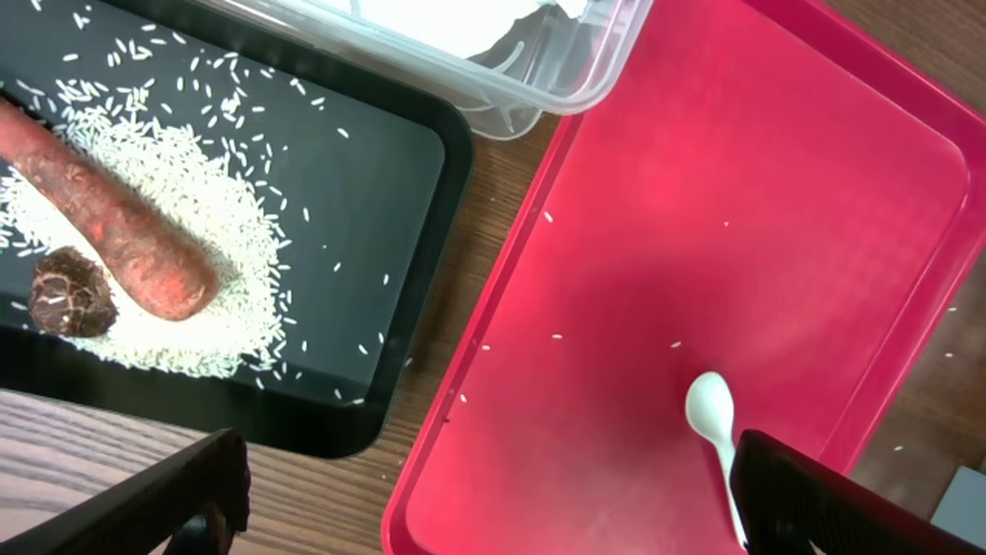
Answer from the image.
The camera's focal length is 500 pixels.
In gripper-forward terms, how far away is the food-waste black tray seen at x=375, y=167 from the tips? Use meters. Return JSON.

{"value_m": 0.192}

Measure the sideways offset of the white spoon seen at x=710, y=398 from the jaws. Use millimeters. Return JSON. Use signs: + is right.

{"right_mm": 140}

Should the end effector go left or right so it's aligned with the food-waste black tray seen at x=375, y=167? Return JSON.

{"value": "left"}

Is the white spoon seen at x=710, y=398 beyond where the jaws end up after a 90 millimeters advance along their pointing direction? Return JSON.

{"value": true}

